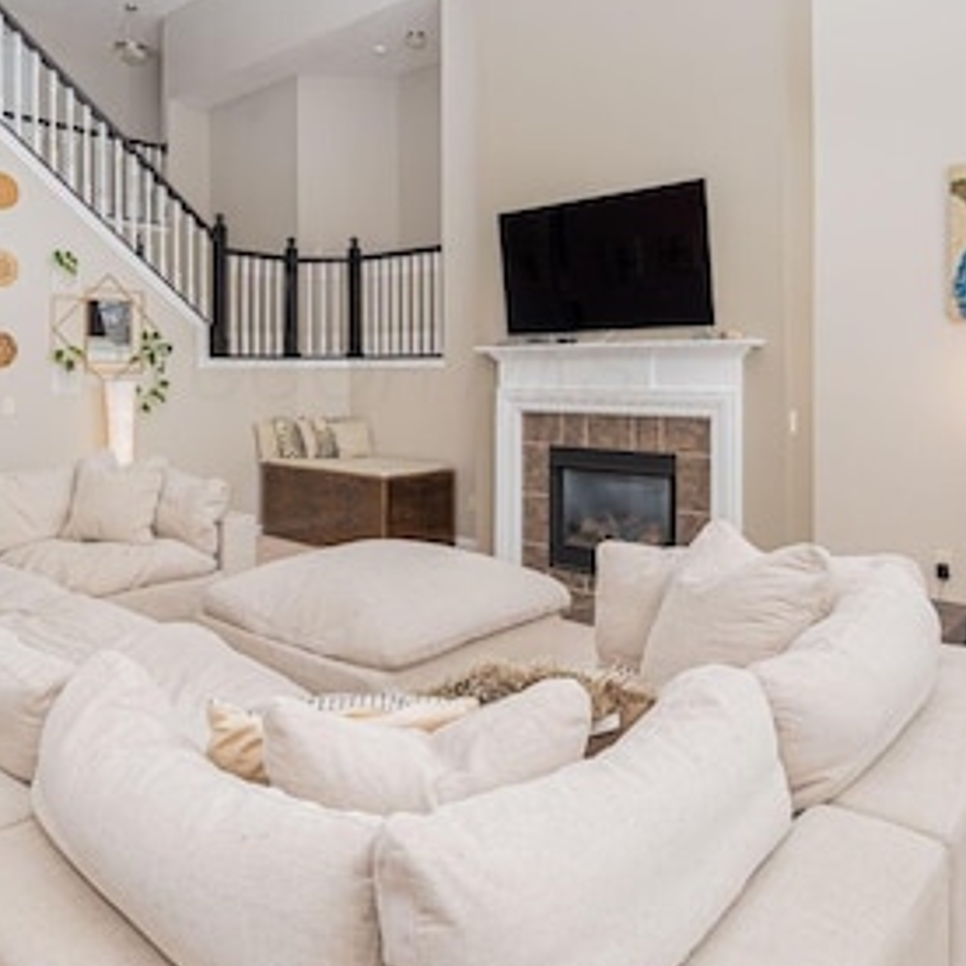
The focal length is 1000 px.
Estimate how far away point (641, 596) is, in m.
2.674
